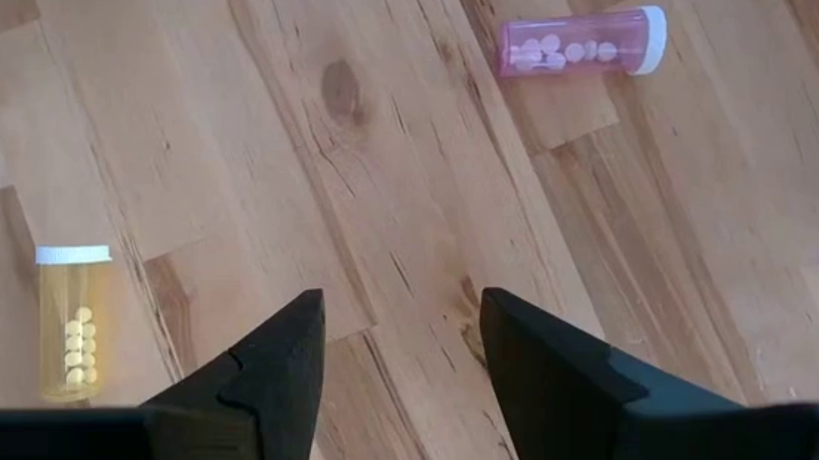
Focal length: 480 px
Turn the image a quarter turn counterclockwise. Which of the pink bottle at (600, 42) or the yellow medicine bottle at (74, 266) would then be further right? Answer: The yellow medicine bottle
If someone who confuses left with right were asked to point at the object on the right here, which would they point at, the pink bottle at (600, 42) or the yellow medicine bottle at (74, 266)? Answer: The yellow medicine bottle
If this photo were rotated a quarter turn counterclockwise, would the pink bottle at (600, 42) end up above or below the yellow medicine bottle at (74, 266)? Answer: Above
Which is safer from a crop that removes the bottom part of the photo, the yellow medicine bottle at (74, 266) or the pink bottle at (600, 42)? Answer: The pink bottle
